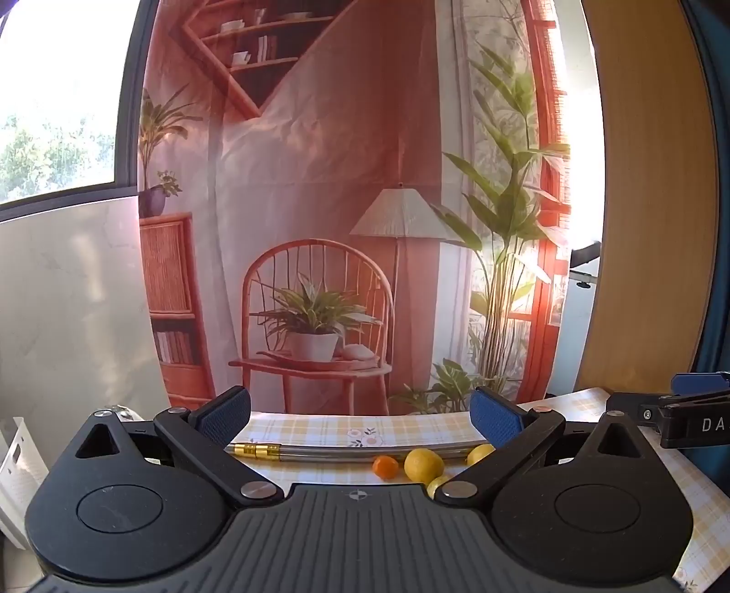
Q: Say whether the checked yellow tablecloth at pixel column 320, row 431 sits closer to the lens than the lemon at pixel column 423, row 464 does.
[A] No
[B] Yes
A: A
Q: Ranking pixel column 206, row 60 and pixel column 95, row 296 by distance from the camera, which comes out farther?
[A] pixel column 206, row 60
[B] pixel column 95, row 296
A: B
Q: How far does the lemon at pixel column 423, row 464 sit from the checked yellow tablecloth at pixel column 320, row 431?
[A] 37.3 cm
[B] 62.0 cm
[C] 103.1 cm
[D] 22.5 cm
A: D
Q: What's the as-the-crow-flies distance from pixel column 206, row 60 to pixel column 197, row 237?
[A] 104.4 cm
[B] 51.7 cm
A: B
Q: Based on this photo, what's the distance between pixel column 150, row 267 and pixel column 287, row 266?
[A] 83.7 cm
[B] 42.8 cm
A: B
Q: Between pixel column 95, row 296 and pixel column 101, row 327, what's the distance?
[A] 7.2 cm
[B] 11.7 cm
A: B
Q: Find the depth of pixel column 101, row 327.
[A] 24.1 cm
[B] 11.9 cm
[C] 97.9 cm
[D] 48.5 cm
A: C
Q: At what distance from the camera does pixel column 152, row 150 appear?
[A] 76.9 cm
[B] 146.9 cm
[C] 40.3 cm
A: A
